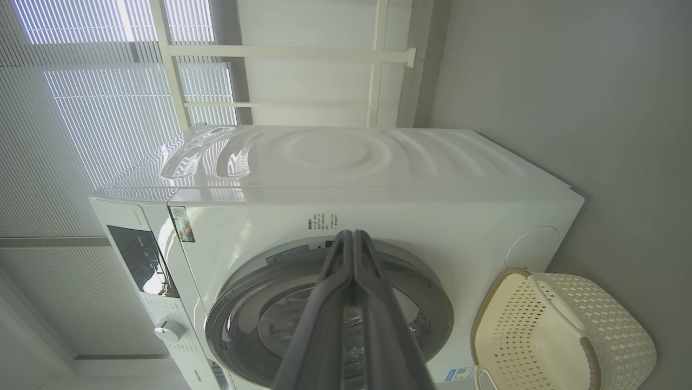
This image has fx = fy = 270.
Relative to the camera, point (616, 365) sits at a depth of 13 inches.
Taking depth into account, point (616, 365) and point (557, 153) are 15 inches apart.
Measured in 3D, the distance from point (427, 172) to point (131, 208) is 19 inches.
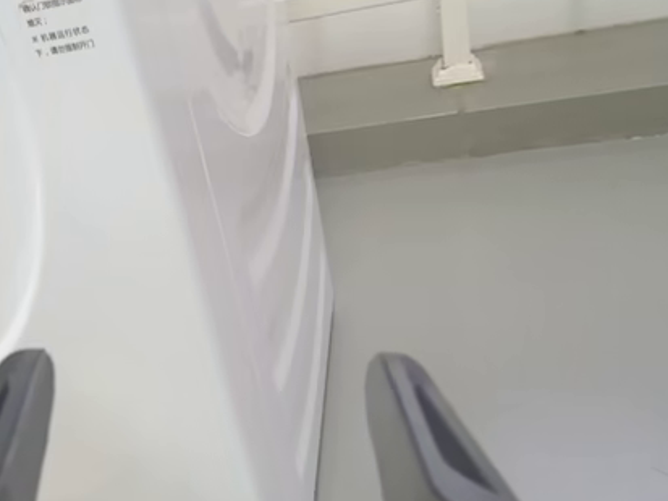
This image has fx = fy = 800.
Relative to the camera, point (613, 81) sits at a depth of 47 inches.
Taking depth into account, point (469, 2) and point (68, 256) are 43 inches apart.
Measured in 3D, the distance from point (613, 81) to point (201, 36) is 34 inches.
